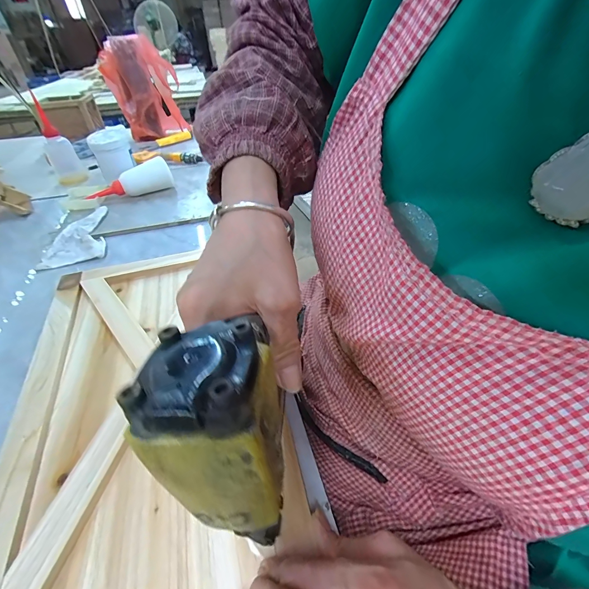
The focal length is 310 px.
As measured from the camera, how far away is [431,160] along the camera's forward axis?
14.9 cm

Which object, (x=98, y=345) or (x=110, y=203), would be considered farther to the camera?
(x=110, y=203)

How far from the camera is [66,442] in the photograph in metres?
0.264

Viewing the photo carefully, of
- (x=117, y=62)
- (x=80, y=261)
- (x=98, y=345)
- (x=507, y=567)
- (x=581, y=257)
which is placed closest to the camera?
(x=581, y=257)

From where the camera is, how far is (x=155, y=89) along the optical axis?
0.921m

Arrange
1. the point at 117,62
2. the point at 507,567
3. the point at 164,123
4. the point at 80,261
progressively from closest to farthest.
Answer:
the point at 507,567 → the point at 80,261 → the point at 117,62 → the point at 164,123

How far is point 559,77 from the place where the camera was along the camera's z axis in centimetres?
11.5

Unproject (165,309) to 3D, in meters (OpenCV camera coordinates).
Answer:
(-0.161, 0.019, 0.388)

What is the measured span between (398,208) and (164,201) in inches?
23.81

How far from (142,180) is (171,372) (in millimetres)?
667

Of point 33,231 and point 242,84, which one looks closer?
point 242,84

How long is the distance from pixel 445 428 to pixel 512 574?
13.6cm

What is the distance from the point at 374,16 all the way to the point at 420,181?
0.309 feet

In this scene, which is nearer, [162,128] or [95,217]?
[95,217]

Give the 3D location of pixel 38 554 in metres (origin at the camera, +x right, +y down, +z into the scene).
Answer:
(-0.165, 0.167, 0.202)

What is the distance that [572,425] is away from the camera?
111mm

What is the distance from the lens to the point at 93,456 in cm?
24.7

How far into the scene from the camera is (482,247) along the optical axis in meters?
0.137

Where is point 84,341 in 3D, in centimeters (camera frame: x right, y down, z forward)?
(-23.5, 5.2, 34.9)

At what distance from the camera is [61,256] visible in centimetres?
50.7

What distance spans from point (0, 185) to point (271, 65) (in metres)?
0.705

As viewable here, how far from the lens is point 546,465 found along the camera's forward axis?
11.8 centimetres

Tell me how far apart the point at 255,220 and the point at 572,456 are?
6.75 inches
